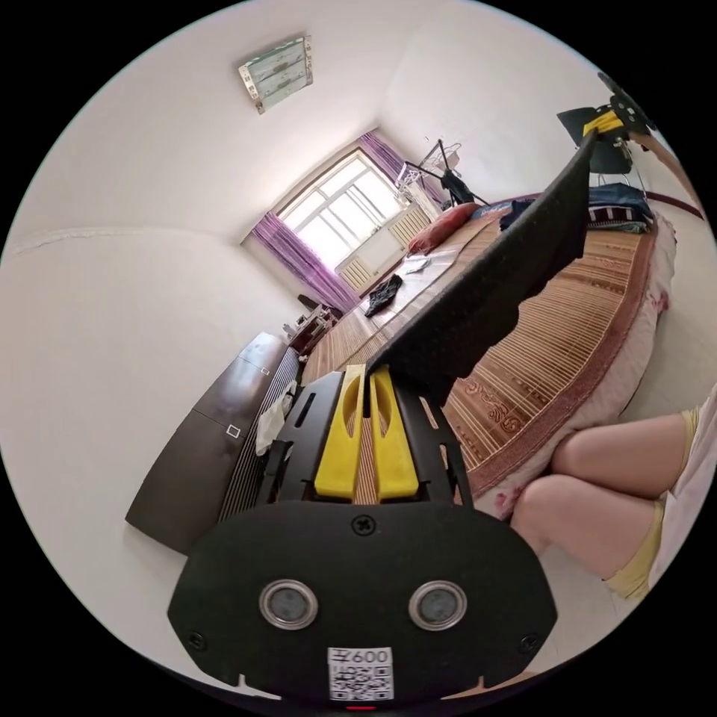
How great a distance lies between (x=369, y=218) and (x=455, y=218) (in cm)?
358.8

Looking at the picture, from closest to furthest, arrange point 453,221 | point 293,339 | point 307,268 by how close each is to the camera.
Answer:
point 453,221, point 293,339, point 307,268

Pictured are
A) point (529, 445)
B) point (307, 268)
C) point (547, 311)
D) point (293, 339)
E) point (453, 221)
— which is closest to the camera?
point (529, 445)

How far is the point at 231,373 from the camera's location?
1.999m

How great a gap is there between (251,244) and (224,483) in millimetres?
5600

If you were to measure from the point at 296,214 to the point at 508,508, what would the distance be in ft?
20.769

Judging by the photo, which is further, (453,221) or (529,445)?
(453,221)

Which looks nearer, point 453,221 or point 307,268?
point 453,221

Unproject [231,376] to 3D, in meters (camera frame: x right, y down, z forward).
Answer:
(-1.396, 0.117, 1.976)

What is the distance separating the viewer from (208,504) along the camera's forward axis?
94.4cm

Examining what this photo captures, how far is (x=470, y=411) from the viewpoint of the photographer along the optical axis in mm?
733

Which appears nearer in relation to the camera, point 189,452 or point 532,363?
point 532,363

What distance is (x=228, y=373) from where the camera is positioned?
197.4cm

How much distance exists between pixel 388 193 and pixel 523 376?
19.015 ft

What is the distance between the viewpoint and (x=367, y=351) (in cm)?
168.7

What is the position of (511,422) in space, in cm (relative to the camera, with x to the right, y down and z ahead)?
(49.4, 19.0, 57.8)

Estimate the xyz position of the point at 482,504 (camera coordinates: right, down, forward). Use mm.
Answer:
(374, 436, 508)

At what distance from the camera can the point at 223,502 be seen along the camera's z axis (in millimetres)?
1028

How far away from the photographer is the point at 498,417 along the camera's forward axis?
2.056 ft

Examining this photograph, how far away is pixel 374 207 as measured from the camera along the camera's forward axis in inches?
177.86

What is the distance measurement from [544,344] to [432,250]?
181.6 centimetres

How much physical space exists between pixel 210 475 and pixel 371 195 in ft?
20.390

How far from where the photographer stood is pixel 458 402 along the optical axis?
80.0cm
